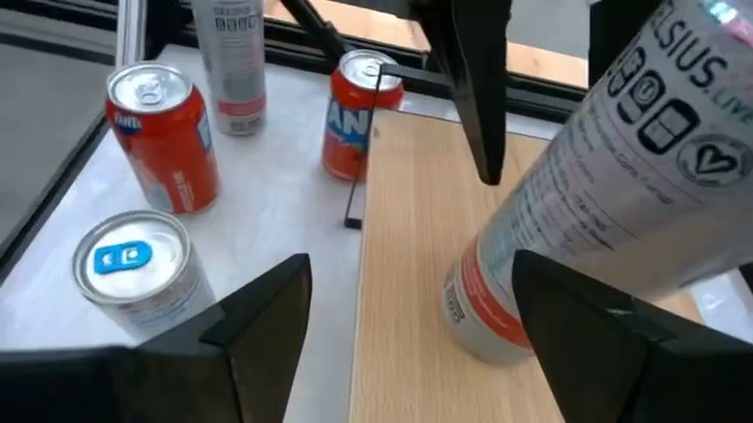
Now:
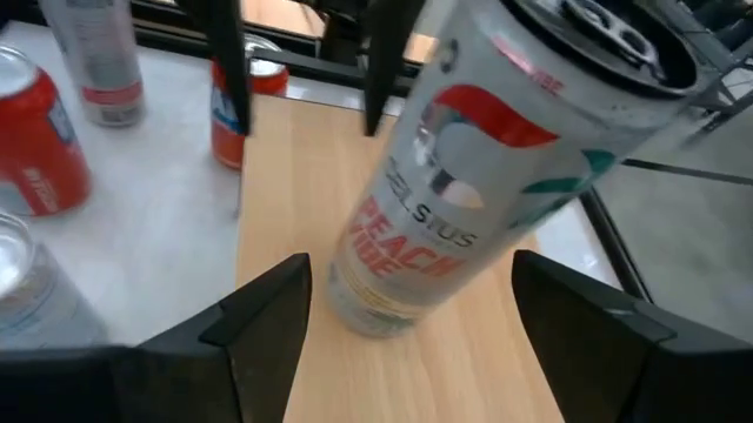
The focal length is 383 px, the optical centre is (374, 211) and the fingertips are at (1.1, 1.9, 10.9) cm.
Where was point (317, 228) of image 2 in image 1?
[439, 247]
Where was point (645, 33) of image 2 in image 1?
out of view
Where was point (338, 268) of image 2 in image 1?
[458, 288]
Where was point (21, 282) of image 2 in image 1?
[177, 277]
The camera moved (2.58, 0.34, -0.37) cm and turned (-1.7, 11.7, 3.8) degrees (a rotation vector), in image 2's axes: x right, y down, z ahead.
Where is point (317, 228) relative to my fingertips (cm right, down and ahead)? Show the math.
Same point in image 1: (439, 247)
Lens distortion: small
Corrected for the turn = (439, 247) rotated by (1.7, -11.7, -3.8) degrees = (362, 233)
Disparity in x = 362 - 317 = 45 px
Pixels from centre = 362 - 374 = -12 px
Depth = (focal length × move right - pixels from centre × move ahead) / disparity = (383 × 2.58 - (-12) × (-0.37)) / 45 = (988.14 - 4.44) / 45 = 983.7 / 45 = 21.9 cm
Right of the camera = (x - centre x) × depth / focal length = (317 - 374) × 21.9 / 383 = -3.3 cm
Down from the camera = (y - centre y) × depth / focal length = (228 - 211) × 21.9 / 383 = 1.0 cm
From the fingertips = (right, down, depth) - fingertips = (-3.3, 1.0, 21.9) - (1.1, 1.9, 10.9) = (-4.4, -0.9, 11.0) cm
Between the fingers? no
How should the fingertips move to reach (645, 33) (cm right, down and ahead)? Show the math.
Same point in image 1: out of view, so can't triangulate
Depth by eye ≈ 9.0 cm
Right of the camera ≈ 6.5 cm
Down from the camera ≈ -4.3 cm
From the fingertips = (right, down, depth) - fingertips = (6.5, -4.3, 9.0) - (1.1, 1.9, 10.9) = (5.4, -6.2, -1.9) cm
Between the fingers? no
